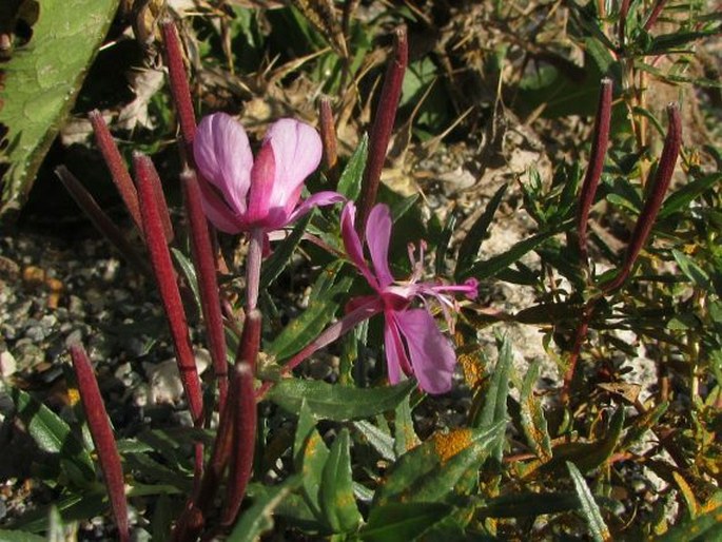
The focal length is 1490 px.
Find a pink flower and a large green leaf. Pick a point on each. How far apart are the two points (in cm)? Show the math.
Pink flower: pixel (396, 302), depth: about 22.0 cm
Large green leaf: pixel (337, 399), depth: about 22.2 cm
Difference across the image: about 1.7 cm
Depth difference = 22.2 - 22.0 = 0.2 cm
Straight-line distance = sqrt(difference across the image^2 + depth difference^2) = sqrt(1.7^2 + 0.2^2) = 1.7 cm
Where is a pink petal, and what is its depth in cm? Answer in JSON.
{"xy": [225, 157], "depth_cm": 22.1}
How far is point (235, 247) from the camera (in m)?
0.32
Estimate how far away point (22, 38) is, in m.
0.32
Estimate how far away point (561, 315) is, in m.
0.26
